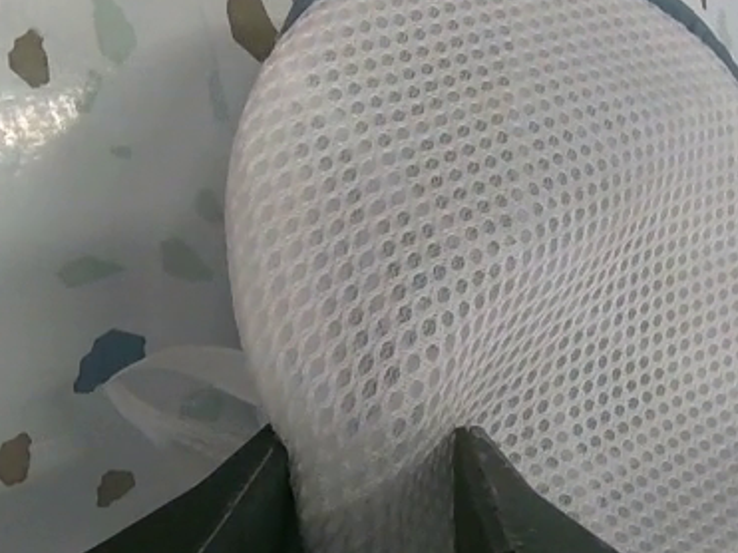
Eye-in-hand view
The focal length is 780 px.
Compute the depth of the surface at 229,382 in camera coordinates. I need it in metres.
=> 0.205 metres
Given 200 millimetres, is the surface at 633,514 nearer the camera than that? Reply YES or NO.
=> YES
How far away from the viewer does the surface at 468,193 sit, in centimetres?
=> 14.4 centimetres
